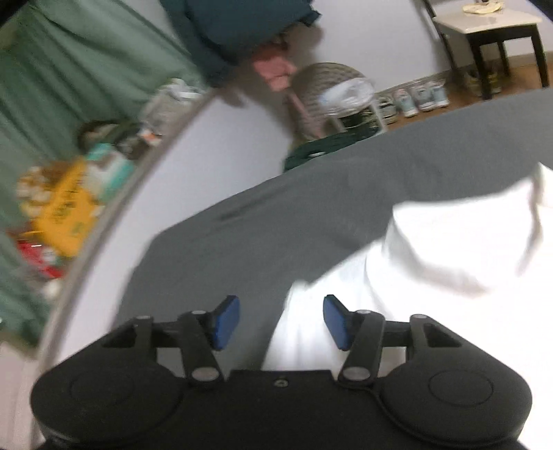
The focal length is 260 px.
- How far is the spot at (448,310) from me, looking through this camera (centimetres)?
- About 15.2 cm.
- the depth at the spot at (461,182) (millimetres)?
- About 202 mm.
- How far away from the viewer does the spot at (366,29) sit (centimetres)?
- About 91.2 cm.
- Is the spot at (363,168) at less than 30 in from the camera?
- Yes.
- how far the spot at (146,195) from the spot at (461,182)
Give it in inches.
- About 33.6 in.
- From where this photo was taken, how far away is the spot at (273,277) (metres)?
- About 0.290 m.
